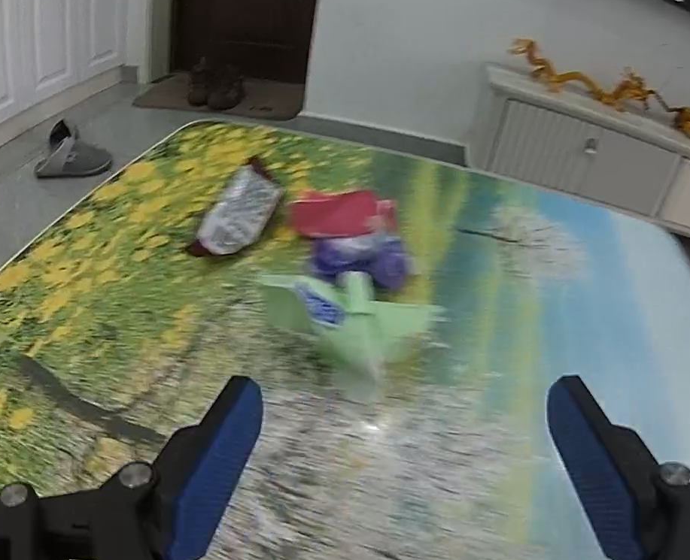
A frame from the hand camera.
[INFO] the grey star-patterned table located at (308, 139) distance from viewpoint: not found
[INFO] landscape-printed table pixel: (37, 322)
